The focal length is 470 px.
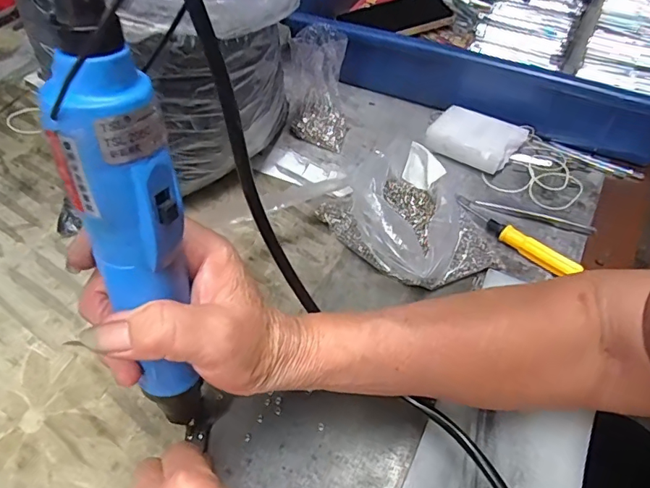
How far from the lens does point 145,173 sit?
0.505ft

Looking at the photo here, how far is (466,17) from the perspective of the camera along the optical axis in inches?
24.22

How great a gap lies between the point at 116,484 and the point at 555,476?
0.265 meters

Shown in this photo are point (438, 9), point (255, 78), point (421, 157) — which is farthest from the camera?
point (438, 9)

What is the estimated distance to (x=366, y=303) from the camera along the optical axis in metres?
0.369

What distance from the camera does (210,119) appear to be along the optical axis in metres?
0.339

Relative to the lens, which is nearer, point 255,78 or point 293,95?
point 255,78

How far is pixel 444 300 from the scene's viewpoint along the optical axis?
27.3cm

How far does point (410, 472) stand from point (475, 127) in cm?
32.3

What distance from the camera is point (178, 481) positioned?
0.728 ft

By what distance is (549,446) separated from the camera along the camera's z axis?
0.285 meters

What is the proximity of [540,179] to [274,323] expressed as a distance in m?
0.333

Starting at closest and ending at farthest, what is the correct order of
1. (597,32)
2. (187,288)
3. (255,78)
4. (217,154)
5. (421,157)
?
(187,288)
(255,78)
(217,154)
(421,157)
(597,32)

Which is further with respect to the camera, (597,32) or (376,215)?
(597,32)

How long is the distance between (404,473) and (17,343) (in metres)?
0.289

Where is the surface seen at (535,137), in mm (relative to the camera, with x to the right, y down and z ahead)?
(214, -109, 476)

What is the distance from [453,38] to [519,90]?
0.188 meters

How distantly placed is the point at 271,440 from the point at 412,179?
10.16 inches

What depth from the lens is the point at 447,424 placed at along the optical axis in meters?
0.275

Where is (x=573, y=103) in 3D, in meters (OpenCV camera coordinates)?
(0.232, -0.131, 0.436)

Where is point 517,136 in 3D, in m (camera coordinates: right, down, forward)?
(0.187, -0.105, 0.456)

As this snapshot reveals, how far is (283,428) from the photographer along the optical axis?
1.012 feet

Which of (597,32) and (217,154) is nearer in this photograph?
(217,154)
